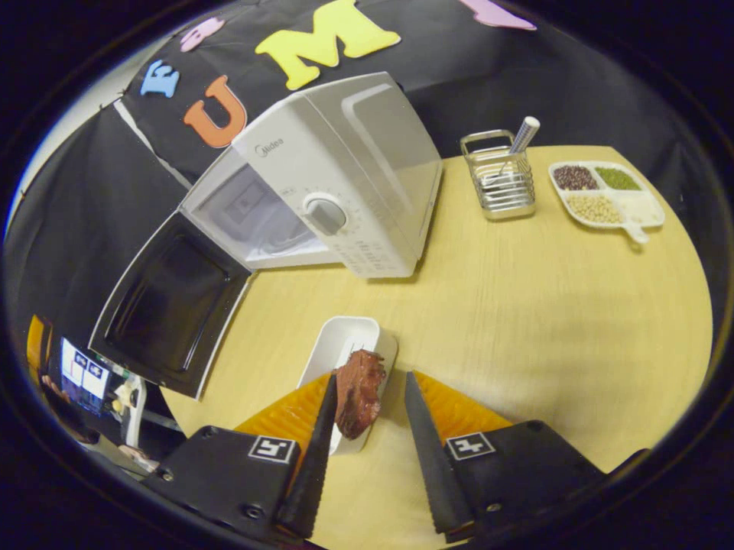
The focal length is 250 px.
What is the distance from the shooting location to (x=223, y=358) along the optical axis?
391 mm

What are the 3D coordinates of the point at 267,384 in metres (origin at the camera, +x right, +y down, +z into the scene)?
(-0.139, 0.175, 0.294)

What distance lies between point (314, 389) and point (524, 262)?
0.239 metres

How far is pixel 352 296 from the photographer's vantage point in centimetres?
32.1

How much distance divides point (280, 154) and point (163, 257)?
1.266ft

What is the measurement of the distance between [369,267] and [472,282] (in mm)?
115

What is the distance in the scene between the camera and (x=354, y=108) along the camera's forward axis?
18.3 centimetres

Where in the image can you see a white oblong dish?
[345,351]

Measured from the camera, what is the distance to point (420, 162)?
0.297m

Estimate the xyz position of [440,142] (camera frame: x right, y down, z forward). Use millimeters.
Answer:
(193, -393, 538)

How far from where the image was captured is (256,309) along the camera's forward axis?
0.432 m

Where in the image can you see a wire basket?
[501, 179]

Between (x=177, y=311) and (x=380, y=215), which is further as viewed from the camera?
(x=177, y=311)

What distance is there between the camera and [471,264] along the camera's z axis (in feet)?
0.848

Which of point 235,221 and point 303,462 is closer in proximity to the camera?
point 303,462

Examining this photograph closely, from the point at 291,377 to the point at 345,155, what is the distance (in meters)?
0.291

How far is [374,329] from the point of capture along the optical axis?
22.9cm

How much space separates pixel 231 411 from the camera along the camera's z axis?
29.1 cm

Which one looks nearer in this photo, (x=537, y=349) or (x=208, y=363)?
(x=537, y=349)

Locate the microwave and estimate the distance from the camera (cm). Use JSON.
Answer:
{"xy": [327, 176], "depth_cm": 17.8}
